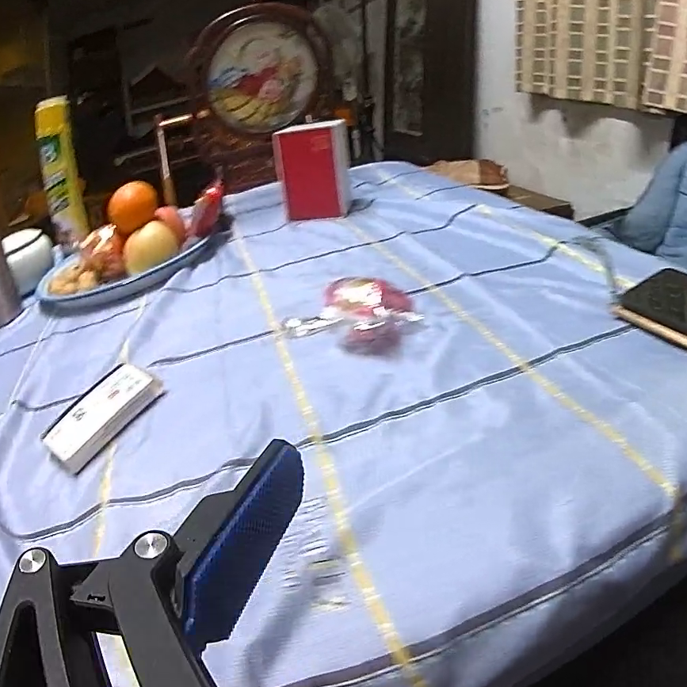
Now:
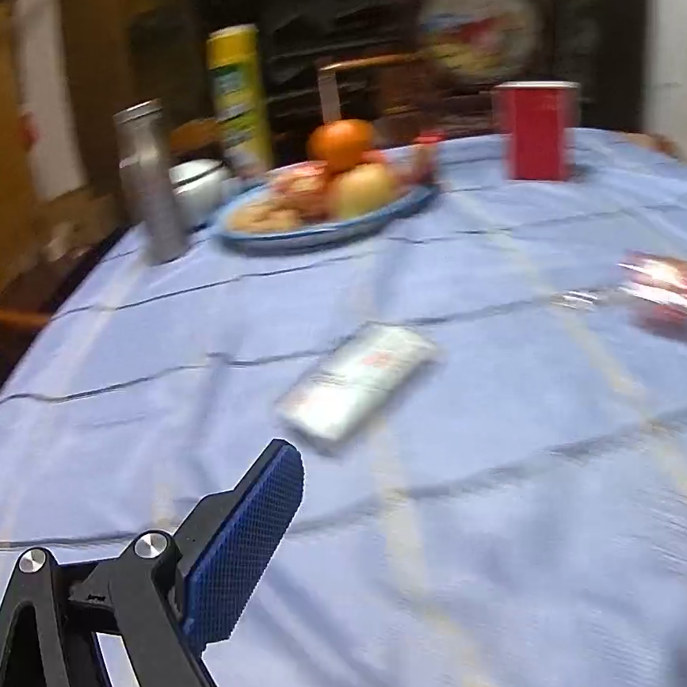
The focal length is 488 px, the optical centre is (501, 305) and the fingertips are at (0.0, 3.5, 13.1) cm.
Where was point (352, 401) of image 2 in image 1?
[89, 431]
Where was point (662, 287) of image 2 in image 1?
[356, 309]
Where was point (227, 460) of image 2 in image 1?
[12, 487]
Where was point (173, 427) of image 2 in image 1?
out of view
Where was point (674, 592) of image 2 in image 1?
[282, 592]
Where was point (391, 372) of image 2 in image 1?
[119, 405]
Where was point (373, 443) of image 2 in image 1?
[103, 464]
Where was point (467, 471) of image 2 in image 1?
[160, 484]
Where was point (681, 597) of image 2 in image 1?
[285, 597]
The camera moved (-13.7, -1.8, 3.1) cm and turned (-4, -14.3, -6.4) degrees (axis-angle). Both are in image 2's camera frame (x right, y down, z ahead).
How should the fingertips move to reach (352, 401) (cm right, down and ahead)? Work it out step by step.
Same point in image 1: (89, 431)
Lens distortion: too large to triangulate
Estimated depth ≈ 27.8 cm
Right of the camera ≈ -8.9 cm
Down from the camera ≈ 5.8 cm
From the fingertips = (right, down, depth) - fingertips = (-8.9, 5.8, 27.8) - (0.0, 3.5, 13.1) = (-8.9, 2.3, 14.7) cm
Between the fingers? no
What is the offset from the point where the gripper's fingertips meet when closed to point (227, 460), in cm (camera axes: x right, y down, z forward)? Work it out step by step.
Same point in image 1: (12, 487)
Lens distortion: too large to triangulate
Estimated depth ≈ 25.1 cm
Right of the camera ≈ -16.6 cm
Down from the camera ≈ 9.4 cm
From the fingertips = (right, down, depth) - fingertips = (-16.6, 9.4, 25.1) - (0.0, 3.5, 13.1) = (-16.6, 5.9, 12.0) cm
Between the fingers? no
